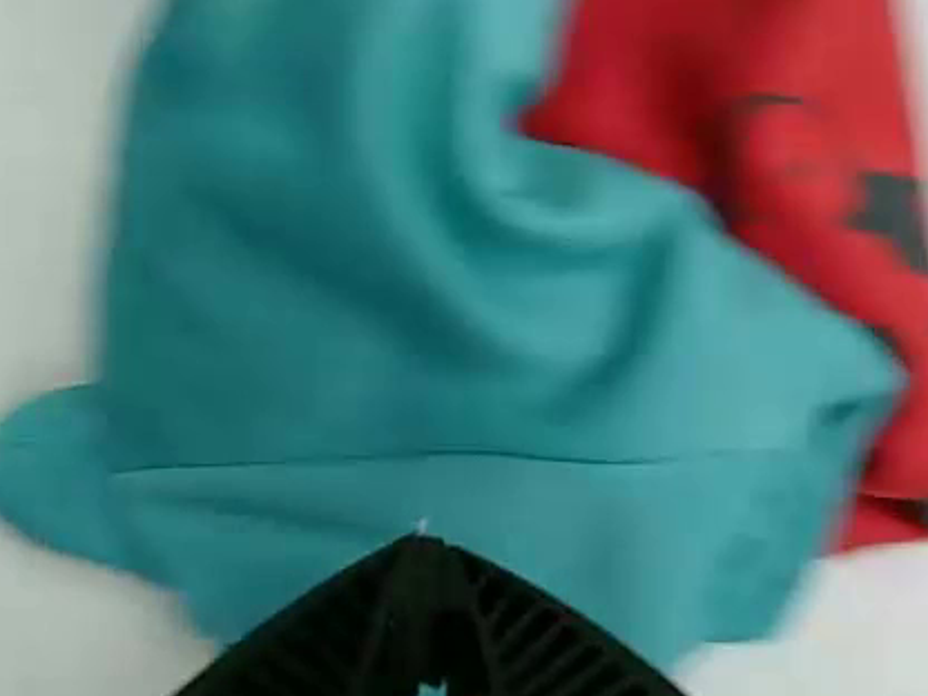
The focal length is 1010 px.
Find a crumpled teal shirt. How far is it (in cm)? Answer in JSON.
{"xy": [436, 317], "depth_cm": 19.4}
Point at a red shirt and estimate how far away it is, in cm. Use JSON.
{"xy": [743, 114], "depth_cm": 19.3}
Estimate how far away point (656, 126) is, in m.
0.20
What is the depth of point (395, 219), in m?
0.19
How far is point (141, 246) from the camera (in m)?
0.22
